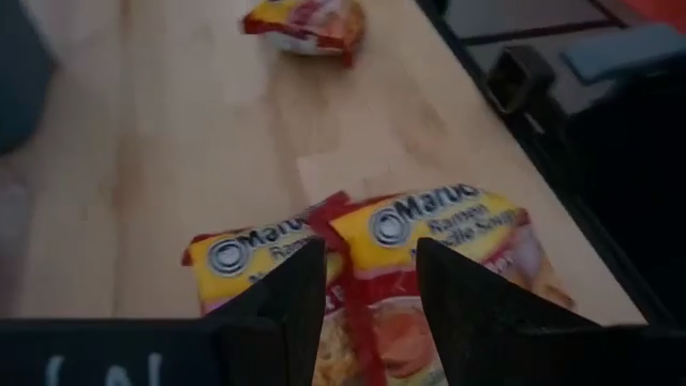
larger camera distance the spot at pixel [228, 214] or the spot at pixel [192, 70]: The spot at pixel [192, 70]
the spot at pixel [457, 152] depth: 0.302 meters
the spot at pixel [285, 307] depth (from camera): 0.063 meters
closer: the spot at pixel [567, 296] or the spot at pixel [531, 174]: The spot at pixel [567, 296]
